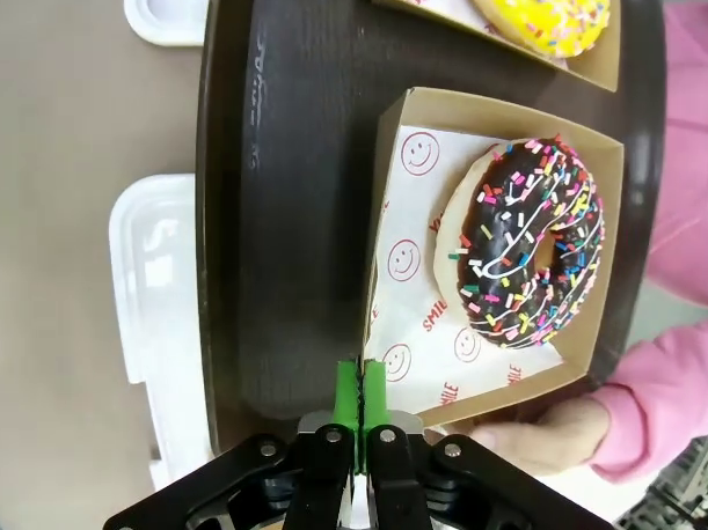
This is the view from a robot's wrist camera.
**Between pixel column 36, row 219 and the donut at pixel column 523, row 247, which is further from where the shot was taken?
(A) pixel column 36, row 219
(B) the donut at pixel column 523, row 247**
A

